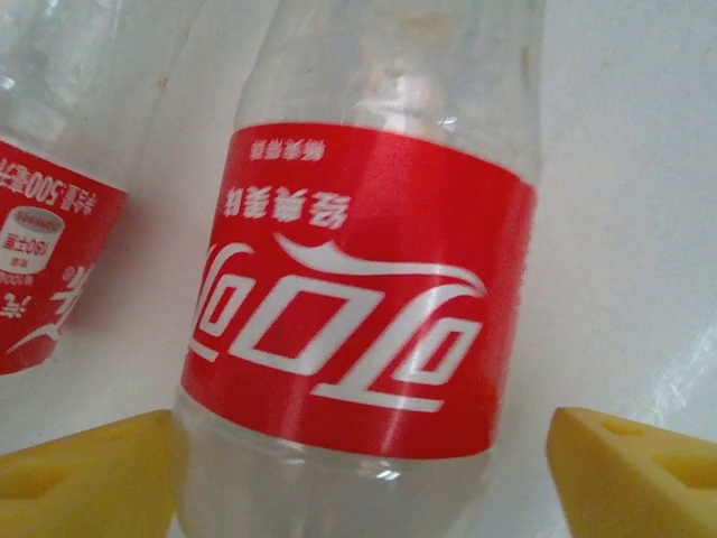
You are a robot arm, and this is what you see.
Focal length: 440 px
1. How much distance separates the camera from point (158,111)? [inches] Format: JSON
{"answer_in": 5.0}
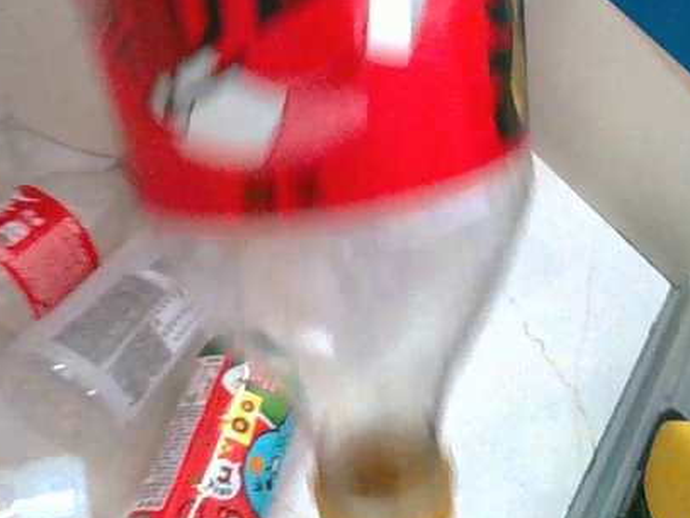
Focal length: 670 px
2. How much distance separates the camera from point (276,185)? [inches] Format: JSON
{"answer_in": 3.8}
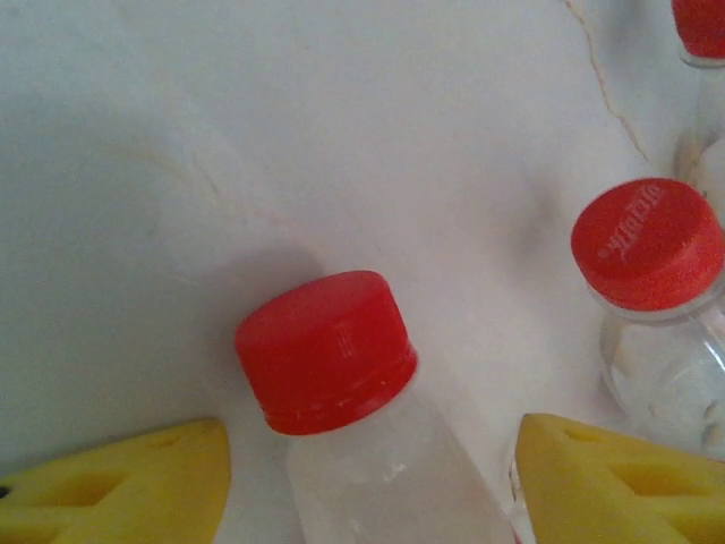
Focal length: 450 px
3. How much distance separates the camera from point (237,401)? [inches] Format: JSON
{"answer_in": 3.6}
